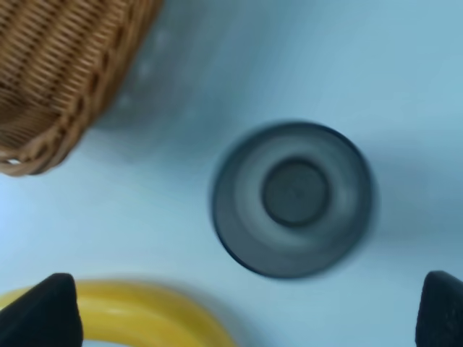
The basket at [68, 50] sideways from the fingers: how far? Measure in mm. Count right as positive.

-106

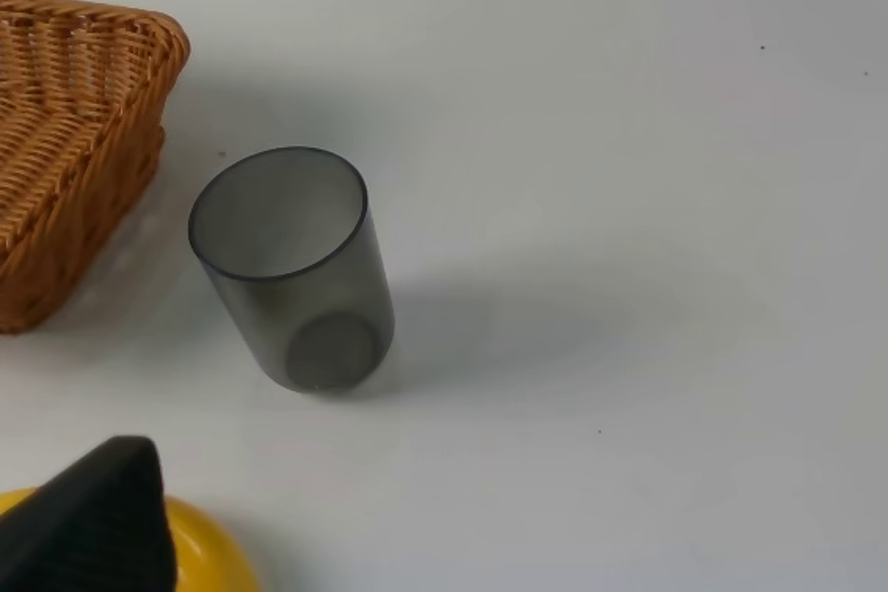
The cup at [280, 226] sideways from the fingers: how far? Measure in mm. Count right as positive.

-88

